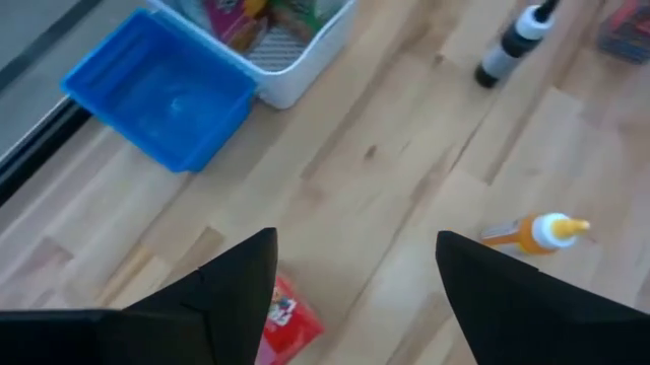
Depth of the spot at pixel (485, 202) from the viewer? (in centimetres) 34.8 cm
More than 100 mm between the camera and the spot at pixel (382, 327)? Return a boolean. true
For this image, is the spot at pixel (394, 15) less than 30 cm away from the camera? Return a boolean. false
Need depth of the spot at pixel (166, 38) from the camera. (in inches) 13.6 in
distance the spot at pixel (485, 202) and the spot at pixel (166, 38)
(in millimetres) 381 mm
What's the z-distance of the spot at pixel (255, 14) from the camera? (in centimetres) 34.3 cm
